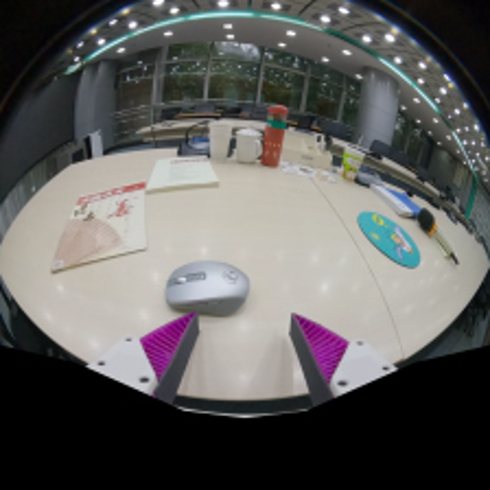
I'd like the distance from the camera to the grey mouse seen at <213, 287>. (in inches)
Around 8 inches.
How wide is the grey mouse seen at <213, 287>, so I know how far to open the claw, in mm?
Something like 60 millimeters.
